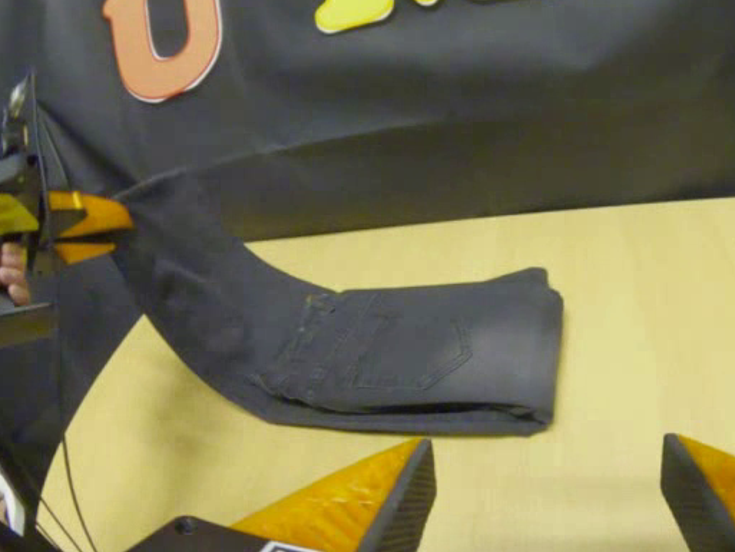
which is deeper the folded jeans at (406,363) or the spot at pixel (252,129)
The spot at pixel (252,129)
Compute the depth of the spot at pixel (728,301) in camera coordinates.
~39.3 centimetres
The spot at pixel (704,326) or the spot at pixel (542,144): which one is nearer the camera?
The spot at pixel (704,326)
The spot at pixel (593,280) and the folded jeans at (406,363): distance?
~26.9 centimetres
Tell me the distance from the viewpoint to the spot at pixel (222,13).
~67.3 centimetres
